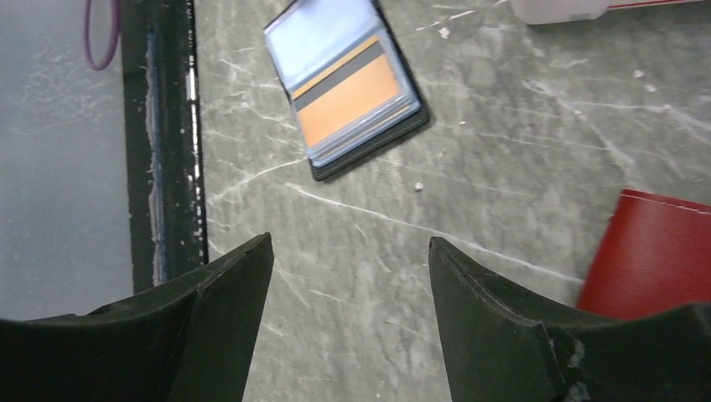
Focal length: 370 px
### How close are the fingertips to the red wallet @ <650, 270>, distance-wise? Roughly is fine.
15 cm.

